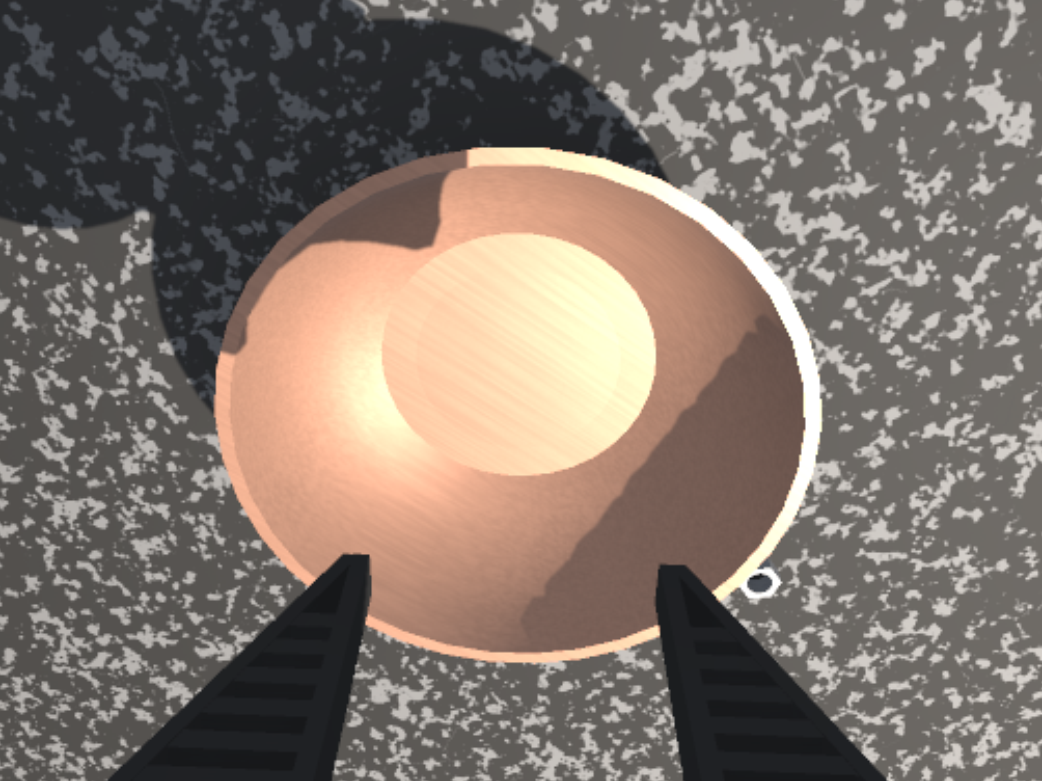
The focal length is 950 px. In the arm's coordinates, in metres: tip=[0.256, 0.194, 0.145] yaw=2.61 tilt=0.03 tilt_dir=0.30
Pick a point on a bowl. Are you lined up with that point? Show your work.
Bowl: pixel (517, 399)
Going straight down, the gripper lands at: (525, 343)
Offset right in the image ≈ -0.002 m
Offset up in the image ≈ -0.015 m
Image right, in the arm's axes = (cos(yaw), sin(yaw)) = (cos(2.61), sin(2.61)) = (-0.862, 0.507)
Image up, in the arm's axes = (-sin(yaw), cos(yaw)) = (-0.507, -0.862)
Move = offset right · image right + offset up · image up = -0.002 · (-0.862, 0.507) + (-0.015) · (-0.507, -0.862) = (0.009, 0.012) m
New position = tip + move = (0.256, 0.194) + (0.009, 0.012) = (0.265, 0.206) m
Length of the move = √(0.009² + 0.012²) = 0.015 m
Lined up (within 0.02 m)? 0.015 < 0.02, so yes
